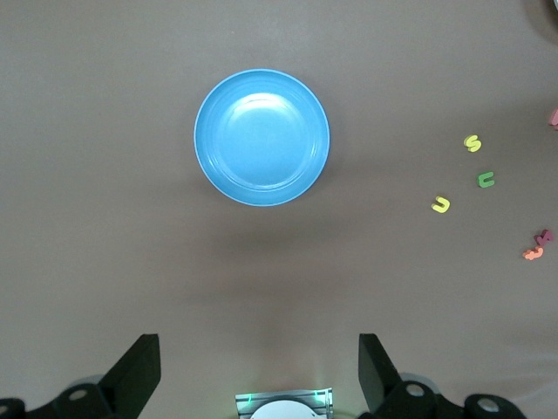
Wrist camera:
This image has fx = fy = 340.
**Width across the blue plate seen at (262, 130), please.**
0.196 m

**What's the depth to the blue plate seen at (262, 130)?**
0.506 m

